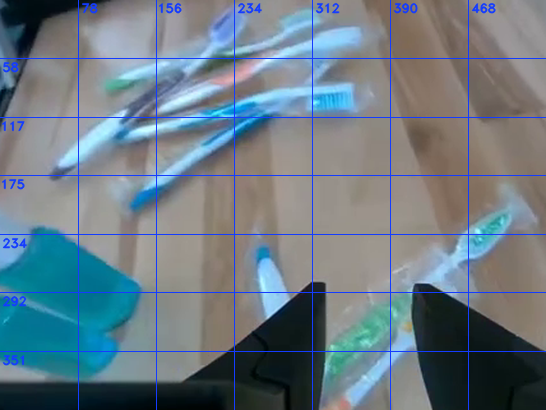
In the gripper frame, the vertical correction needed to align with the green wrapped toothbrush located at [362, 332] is six centimetres down.
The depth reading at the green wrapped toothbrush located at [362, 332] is twenty centimetres.
